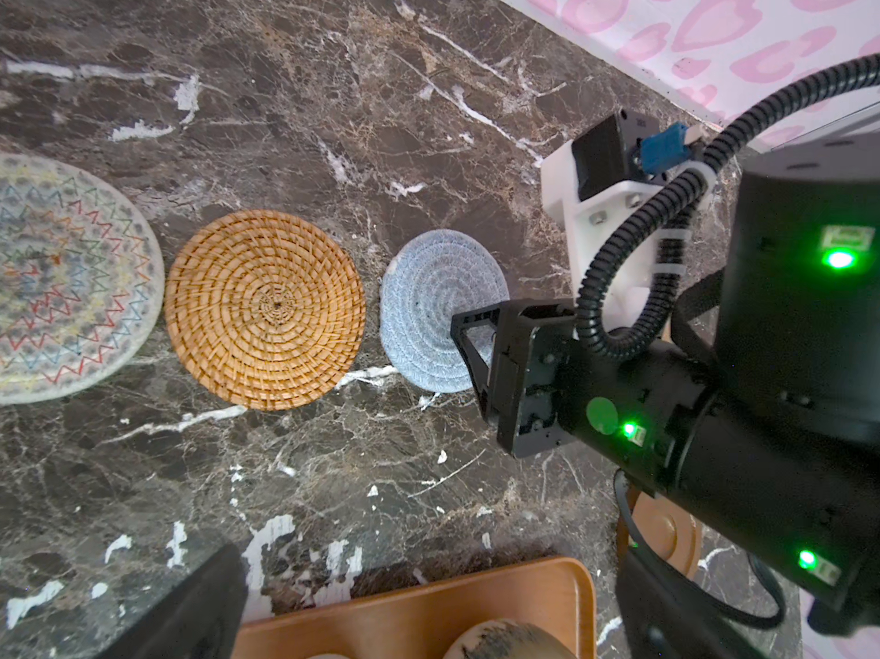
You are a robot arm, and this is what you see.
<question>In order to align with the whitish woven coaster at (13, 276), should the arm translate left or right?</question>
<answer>Left</answer>
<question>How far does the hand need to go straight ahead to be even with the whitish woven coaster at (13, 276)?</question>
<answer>Roughly 10.8 cm</answer>
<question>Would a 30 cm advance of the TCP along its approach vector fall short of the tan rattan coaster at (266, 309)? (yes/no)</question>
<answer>No</answer>
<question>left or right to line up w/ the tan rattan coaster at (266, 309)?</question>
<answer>Left</answer>
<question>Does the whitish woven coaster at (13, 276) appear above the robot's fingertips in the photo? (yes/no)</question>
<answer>Yes</answer>
